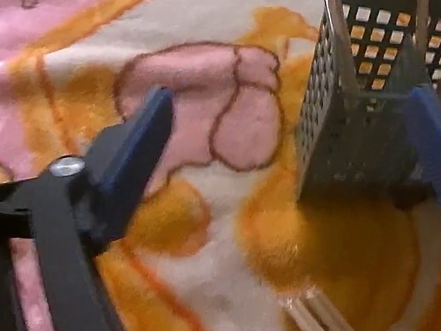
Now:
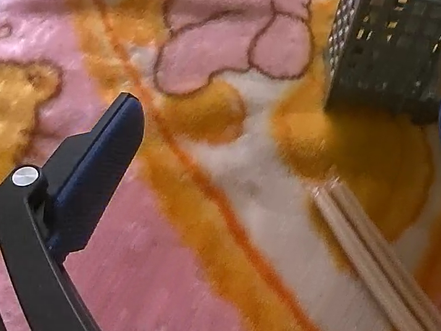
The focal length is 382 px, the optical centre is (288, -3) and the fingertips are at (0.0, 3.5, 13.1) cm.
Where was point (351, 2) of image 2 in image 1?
[324, 79]
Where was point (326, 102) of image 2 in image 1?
[299, 195]
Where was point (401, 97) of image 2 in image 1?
[383, 183]
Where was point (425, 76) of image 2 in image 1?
[411, 158]
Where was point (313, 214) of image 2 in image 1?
[288, 325]
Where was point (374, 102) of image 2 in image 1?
[352, 191]
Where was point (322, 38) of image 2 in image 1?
[293, 112]
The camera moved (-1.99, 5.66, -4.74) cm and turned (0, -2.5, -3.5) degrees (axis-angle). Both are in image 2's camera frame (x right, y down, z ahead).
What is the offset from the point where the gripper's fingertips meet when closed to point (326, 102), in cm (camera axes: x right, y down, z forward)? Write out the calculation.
Match in image 1: (299, 195)
Lens distortion: too large to triangulate
Depth by eye ≈ 28.2 cm
Right of the camera ≈ 2.9 cm
Down from the camera ≈ 8.0 cm
Offset = (right, down, depth) - fingertips = (2.9, 8.0, 28.2) - (0.0, 3.5, 13.1) = (2.9, 4.5, 15.1) cm
Would the fingertips close on that exact spot? no
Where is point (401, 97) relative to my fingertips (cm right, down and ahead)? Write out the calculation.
Match in image 1: (383, 183)
Lens distortion: too large to triangulate
Depth by eye ≈ 28.4 cm
Right of the camera ≈ 8.8 cm
Down from the camera ≈ 7.9 cm
Offset = (right, down, depth) - fingertips = (8.8, 7.9, 28.4) - (0.0, 3.5, 13.1) = (8.8, 4.4, 15.3) cm
Would the fingertips close on that exact spot? no
